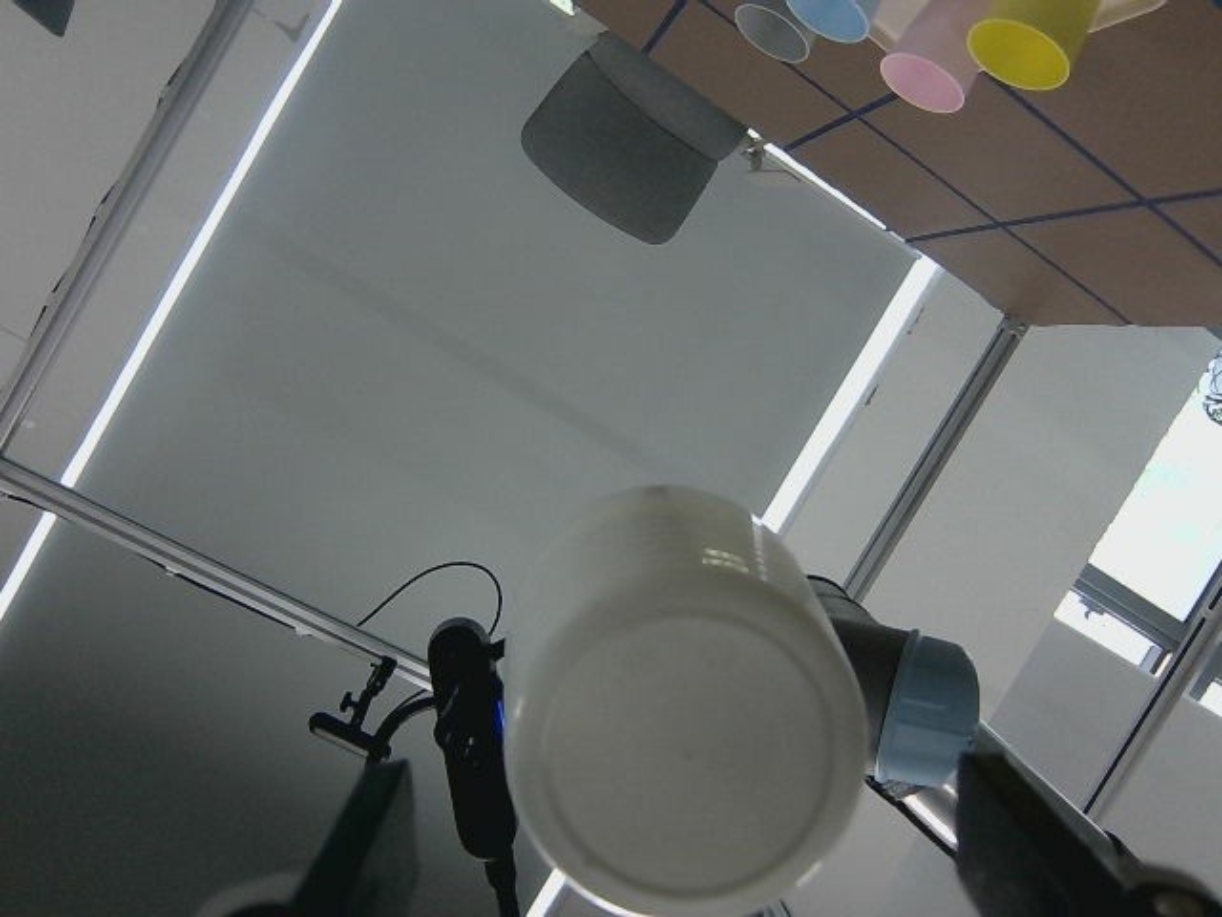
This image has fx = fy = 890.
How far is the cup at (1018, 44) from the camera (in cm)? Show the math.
Real span ≈ 7.6 cm
Opposite edges: (969, 44), (1081, 44)
Apparent span = 1081 − 969 = 112 px
Distance from the camera = focal length × real span / apparent span = 890 × 7.6 / 112 = 60.4 cm
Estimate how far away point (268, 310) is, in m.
2.320
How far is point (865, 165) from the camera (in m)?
1.163
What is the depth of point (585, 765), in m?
0.238
